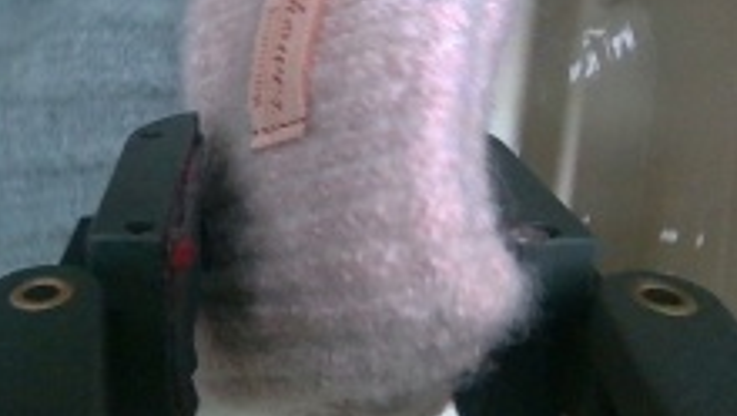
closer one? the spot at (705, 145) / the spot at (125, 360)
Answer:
The spot at (125, 360)
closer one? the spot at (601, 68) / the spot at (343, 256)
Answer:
The spot at (343, 256)
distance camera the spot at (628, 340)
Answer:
7.2 cm
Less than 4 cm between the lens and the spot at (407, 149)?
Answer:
Nope
